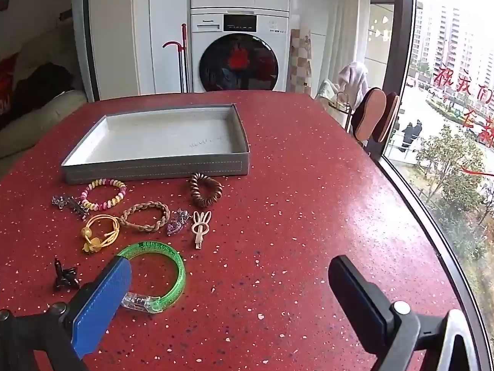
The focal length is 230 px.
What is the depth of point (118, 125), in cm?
46.6
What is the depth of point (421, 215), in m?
0.80
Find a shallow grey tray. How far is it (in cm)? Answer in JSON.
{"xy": [164, 143], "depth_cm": 40.0}
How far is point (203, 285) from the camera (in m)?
0.20
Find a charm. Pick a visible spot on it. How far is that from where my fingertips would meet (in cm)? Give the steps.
Where the fingertips would meet: pixel (230, 256), depth ≈ 12.9 cm
Charm: pixel (183, 216), depth ≈ 25.4 cm
Forward = object depth − fingertip depth = 25.4 − 12.9 = 12.5 cm
Right of the fingertips ≈ -5.1 cm
Down from the fingertips ≈ -1.0 cm
Distance = √(forward² + right² + down²) = √(12.5² + (-5.1)² + (-1.0)²) = 13.5 cm
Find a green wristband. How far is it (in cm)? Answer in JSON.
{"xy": [134, 301], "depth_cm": 17.0}
